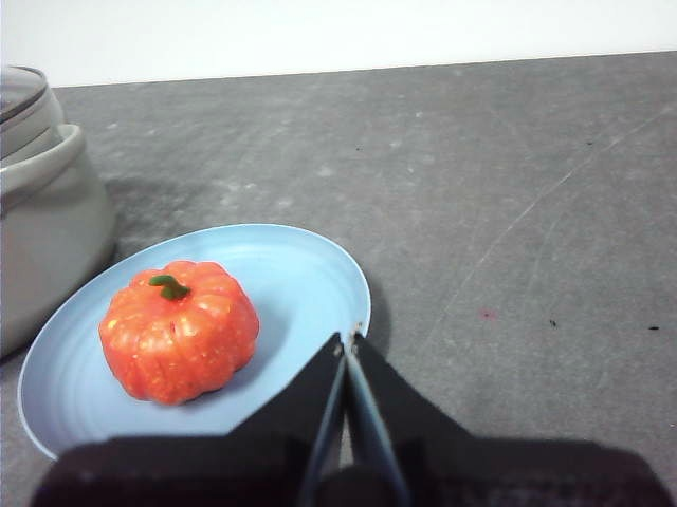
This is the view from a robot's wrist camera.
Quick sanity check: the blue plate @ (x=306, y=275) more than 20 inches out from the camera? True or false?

False.

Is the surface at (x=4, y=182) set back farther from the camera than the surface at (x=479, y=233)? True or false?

False.

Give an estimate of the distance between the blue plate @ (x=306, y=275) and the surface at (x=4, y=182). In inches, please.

7.1 inches.

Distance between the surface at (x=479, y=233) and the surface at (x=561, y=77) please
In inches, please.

14.4 inches.

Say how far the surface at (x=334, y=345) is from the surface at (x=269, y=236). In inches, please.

9.8 inches.

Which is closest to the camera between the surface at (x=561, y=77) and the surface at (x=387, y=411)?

The surface at (x=387, y=411).

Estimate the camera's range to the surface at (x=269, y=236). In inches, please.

14.1 inches.

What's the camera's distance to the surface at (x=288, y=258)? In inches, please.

13.7 inches.

